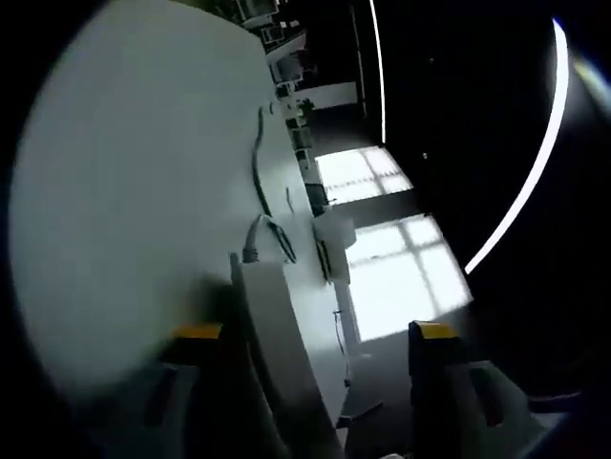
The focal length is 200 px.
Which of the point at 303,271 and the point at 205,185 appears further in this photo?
the point at 303,271

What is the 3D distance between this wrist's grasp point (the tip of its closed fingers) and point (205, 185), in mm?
125

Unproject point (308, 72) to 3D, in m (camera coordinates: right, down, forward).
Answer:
(-0.258, -4.651, 4.521)

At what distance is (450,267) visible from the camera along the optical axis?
9.040ft

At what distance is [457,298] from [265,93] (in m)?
3.42

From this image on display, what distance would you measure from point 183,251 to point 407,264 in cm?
326.9

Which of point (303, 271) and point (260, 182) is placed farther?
point (303, 271)

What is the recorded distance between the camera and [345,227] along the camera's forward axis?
147.6 cm

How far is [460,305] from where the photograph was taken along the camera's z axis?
7.884 ft

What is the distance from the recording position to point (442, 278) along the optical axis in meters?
2.69

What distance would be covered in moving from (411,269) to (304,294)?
2.92 meters

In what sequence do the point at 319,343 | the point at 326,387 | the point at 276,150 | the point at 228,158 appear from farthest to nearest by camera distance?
the point at 276,150 → the point at 319,343 → the point at 326,387 → the point at 228,158

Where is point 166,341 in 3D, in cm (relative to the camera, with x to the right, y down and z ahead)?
(-7.3, 5.3, 6.5)

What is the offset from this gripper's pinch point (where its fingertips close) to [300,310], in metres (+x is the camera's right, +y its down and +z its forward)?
(-0.031, 0.102, 0.244)

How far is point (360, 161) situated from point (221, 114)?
4786 mm

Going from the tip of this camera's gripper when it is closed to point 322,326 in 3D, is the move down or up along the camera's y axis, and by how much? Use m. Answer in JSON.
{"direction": "down", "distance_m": 0.249}

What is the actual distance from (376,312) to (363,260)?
0.86 m

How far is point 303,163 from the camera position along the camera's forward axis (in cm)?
369.0

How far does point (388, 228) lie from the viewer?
3377mm

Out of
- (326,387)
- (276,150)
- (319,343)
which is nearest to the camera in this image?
(326,387)

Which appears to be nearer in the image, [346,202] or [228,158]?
[228,158]

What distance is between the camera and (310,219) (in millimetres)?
1172

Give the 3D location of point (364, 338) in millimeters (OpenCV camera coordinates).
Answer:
(655, 1497, 2496)

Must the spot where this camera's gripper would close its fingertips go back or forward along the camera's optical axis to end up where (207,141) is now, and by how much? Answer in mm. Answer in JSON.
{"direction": "forward", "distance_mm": 27}

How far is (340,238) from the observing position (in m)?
1.20

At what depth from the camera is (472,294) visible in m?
2.43

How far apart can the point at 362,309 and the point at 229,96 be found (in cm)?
294.7
